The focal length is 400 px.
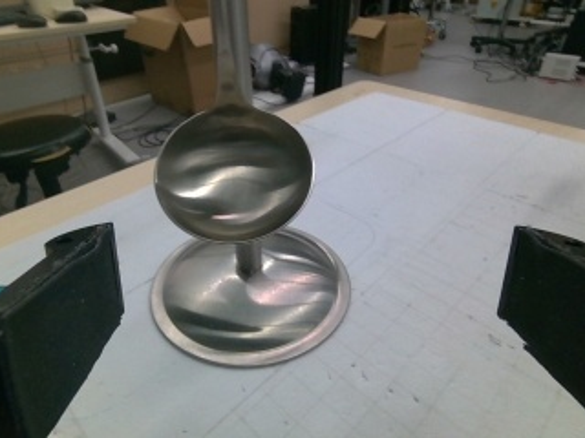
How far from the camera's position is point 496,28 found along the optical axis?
165.88 inches

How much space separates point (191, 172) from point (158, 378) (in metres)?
0.137

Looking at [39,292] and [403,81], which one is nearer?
[39,292]

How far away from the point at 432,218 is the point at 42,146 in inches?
39.41

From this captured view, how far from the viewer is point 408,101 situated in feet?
2.109

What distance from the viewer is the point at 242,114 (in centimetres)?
18.0

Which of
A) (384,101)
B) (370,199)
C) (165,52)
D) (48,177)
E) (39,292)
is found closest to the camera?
(39,292)

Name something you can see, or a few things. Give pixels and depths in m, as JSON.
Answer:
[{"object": "ladle", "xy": [234, 170], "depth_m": 0.174}]

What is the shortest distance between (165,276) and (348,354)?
14.5 centimetres

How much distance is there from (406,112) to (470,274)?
1.169ft

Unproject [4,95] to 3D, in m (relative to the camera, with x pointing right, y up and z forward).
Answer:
(-1.240, 0.532, 1.630)

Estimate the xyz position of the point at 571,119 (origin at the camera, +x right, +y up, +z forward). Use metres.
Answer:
(1.576, 0.564, 2.321)

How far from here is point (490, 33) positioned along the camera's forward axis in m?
4.017

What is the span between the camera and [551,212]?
0.384 m

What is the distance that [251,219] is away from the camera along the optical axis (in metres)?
0.169

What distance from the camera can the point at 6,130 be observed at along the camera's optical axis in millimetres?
1064

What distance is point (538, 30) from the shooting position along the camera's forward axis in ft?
12.277

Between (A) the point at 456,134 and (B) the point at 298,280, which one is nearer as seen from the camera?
(B) the point at 298,280
